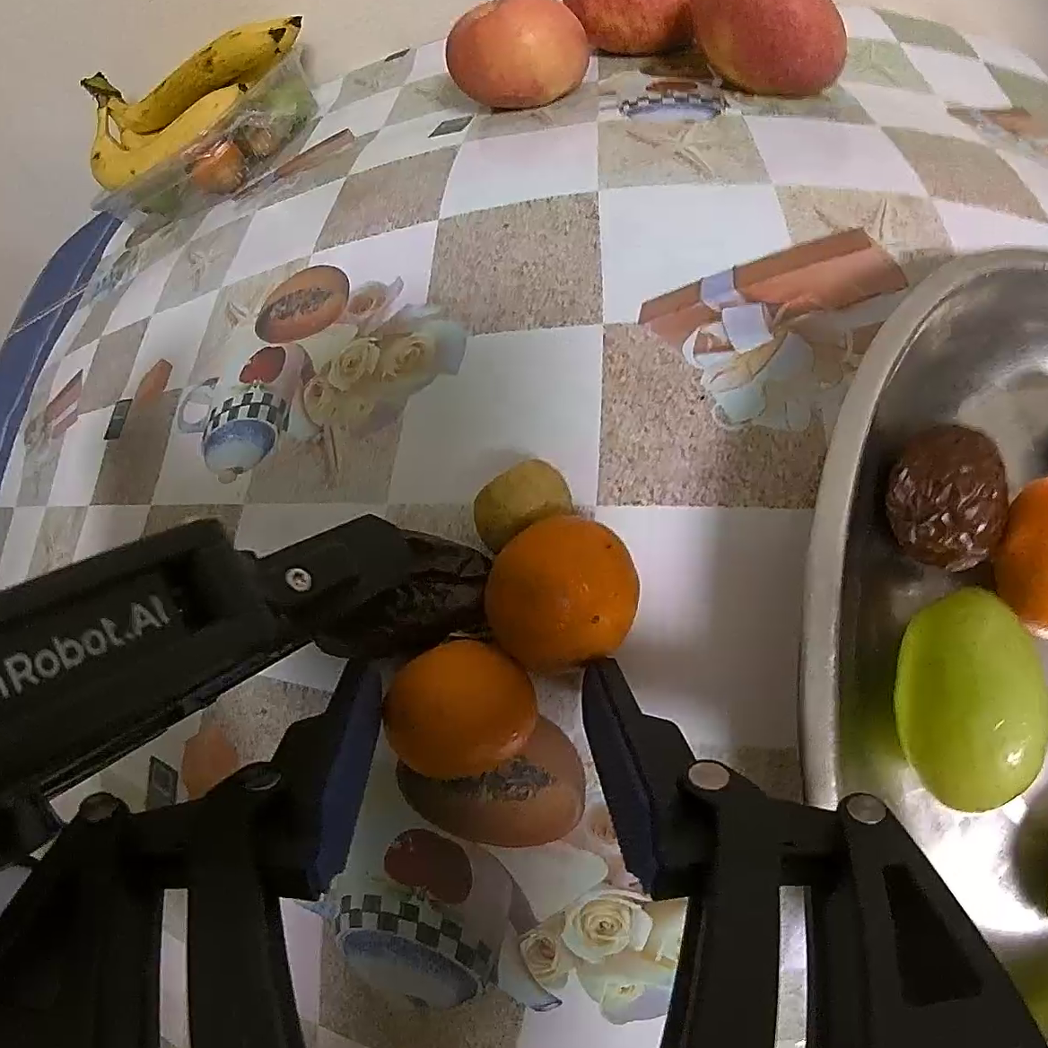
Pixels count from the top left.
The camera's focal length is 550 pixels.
**Give your best guess for how wide the orange @ (561, 593) is.**
About 3.5 cm.

